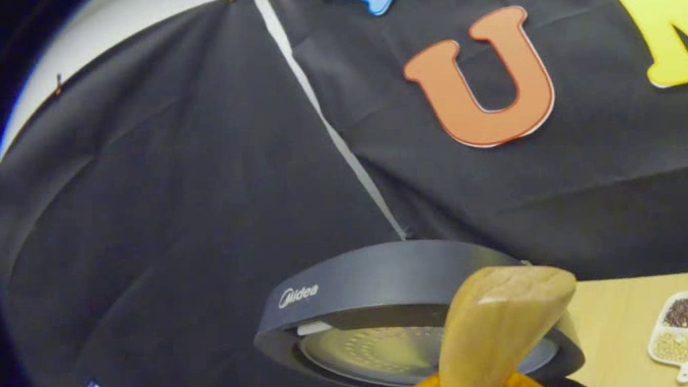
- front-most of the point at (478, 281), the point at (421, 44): The point at (478, 281).
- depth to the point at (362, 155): 0.846 m.
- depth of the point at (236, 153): 1.048 m.
